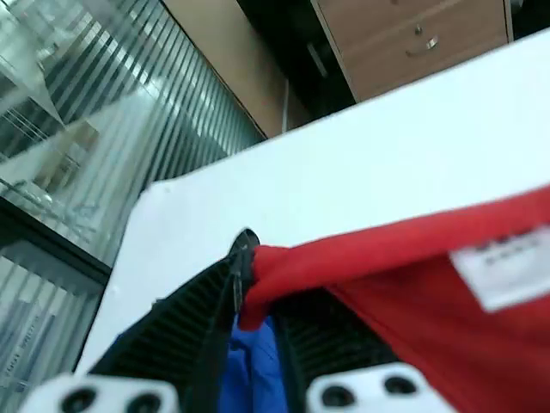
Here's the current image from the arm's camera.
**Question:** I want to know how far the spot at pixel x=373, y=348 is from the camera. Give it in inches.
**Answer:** Roughly 3.4 inches from the viewpoint.

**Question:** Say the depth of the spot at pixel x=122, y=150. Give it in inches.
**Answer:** 38.3 inches from the camera.

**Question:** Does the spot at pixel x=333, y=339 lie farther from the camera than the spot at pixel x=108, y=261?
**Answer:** no

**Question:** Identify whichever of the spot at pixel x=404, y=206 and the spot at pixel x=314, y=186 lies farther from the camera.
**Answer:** The spot at pixel x=314, y=186 is the more distant one.

